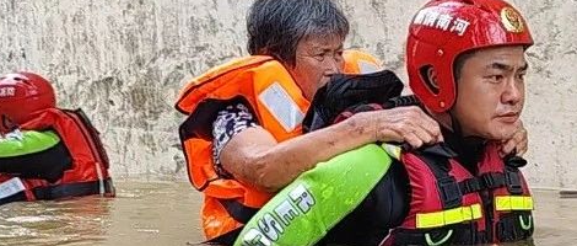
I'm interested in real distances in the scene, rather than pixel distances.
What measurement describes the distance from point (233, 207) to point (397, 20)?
3.21 meters

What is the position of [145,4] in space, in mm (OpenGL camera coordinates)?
(-1047, 867, -9035)

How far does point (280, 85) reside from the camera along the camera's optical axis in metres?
3.63

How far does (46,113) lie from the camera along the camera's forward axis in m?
6.09

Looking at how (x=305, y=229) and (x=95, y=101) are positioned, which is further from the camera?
(x=95, y=101)

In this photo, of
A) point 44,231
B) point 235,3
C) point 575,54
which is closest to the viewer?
point 44,231

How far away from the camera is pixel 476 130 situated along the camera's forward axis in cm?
299

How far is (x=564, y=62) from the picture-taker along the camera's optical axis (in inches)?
226

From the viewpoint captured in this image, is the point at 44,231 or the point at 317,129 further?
the point at 44,231

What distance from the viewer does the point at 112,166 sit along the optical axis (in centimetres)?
954

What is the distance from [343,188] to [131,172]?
6611mm

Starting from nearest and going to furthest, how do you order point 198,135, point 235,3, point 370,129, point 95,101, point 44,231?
point 370,129, point 198,135, point 44,231, point 235,3, point 95,101

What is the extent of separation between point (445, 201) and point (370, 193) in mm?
187

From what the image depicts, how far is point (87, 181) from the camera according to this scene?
6232 mm

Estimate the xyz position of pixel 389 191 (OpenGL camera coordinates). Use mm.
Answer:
(239, -161, -2914)

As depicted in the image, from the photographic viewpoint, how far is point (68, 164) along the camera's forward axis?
20.2 ft

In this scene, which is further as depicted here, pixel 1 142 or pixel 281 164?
pixel 1 142

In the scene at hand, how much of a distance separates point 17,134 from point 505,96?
3.51 m

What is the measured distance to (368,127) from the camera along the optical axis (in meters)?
2.93

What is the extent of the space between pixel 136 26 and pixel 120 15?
236 mm

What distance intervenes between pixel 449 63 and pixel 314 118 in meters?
0.55

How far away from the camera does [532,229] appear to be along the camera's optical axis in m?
3.27

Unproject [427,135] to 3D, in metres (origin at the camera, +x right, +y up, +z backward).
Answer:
(0.32, -0.03, -2.86)
